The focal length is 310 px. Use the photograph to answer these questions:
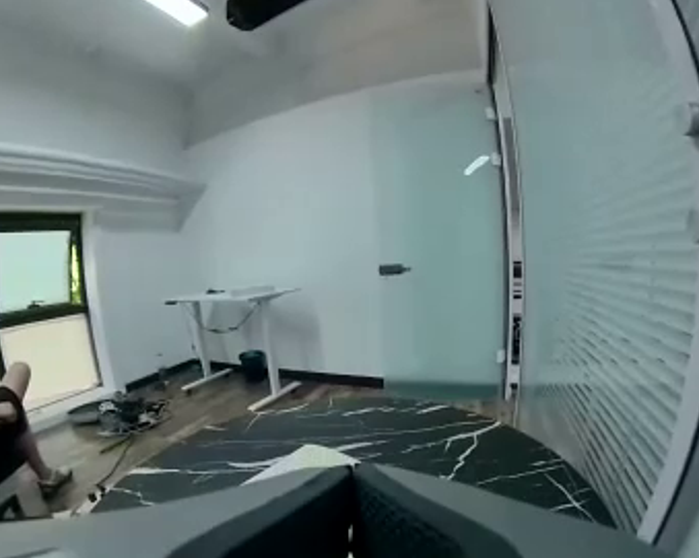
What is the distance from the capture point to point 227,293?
2224mm

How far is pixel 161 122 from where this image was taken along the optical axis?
2978mm

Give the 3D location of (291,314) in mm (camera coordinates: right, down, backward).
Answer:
(-519, 310, -2762)

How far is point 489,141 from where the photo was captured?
2.051 m

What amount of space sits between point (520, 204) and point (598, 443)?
102.9 cm

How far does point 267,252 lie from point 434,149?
1.664 metres

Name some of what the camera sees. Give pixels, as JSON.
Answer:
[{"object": "desk", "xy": [227, 301]}]

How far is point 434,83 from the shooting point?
7.151 ft

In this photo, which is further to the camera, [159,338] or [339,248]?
[159,338]

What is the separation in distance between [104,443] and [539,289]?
278.1 cm

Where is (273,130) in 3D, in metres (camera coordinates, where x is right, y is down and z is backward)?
(-0.705, -1.387, -2.767)

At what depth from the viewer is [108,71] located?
233.4cm

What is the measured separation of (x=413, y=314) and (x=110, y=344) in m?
2.790

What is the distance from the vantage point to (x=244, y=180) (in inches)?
114.50

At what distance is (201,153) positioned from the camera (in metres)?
3.133

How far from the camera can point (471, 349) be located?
2136 mm

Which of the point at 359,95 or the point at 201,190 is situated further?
the point at 201,190

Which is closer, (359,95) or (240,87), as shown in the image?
(359,95)
